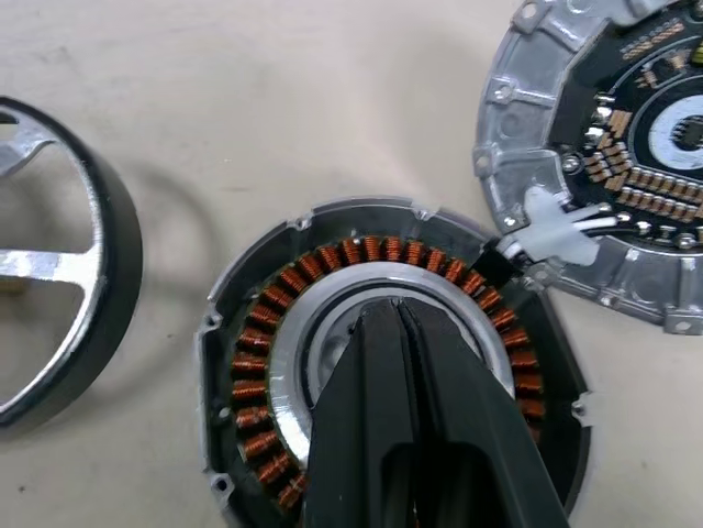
Query: What's the camera depth reading for the lid near (614, 143)?
Result: That's 10.3cm.
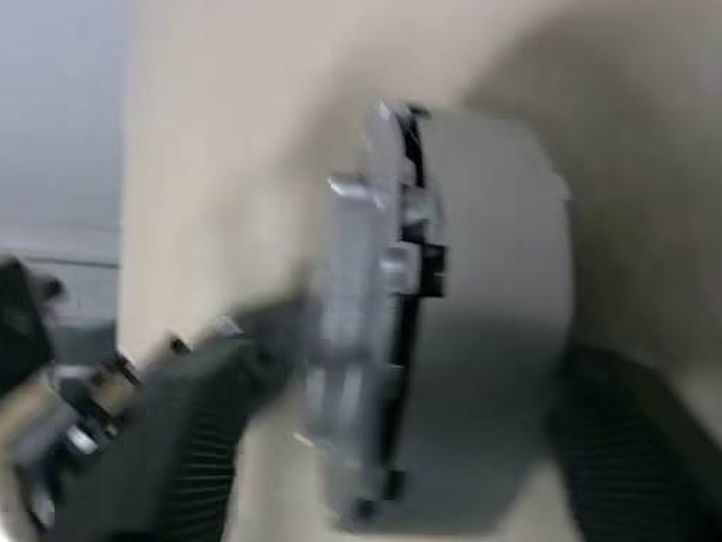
Query: What's the camera depth reading for the spot at pixel (437, 505)?
Result: That's 9.2cm.
